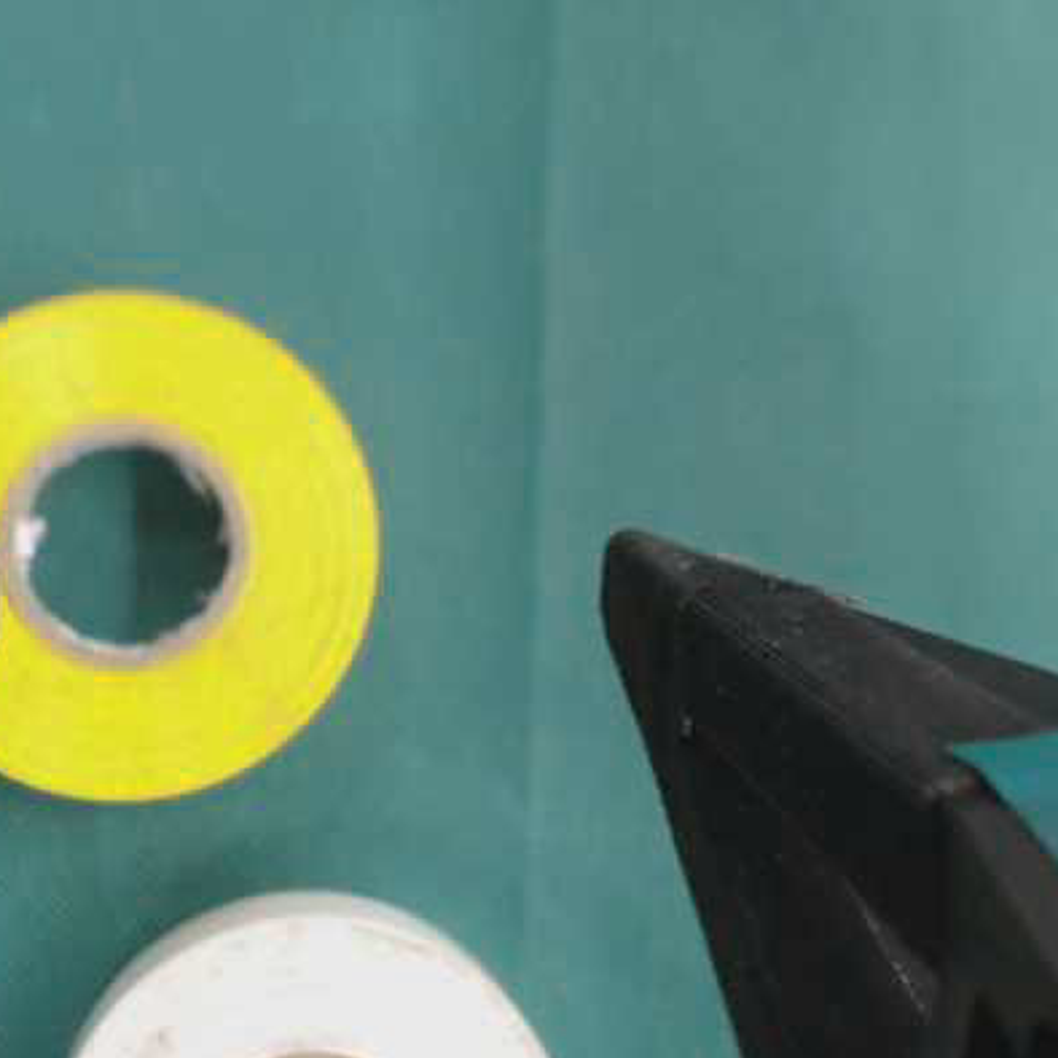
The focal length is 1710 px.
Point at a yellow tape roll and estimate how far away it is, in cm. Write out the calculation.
Position in the image: (68, 377)
Endpoints: (19, 311), (243, 766)
Size in the image = sqrt((243 - 19)^2 + (766 - 311)^2) = 507 px
Physical size ≈ 7.5 cm
Depth = focal length * physical size / size in the image = 1710 * 7.5 / 507 = 25.3 cm
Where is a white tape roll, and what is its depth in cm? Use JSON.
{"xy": [299, 981], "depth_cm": 24.8}
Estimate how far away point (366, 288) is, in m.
0.275
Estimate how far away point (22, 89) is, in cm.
27.4
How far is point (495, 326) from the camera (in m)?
0.276
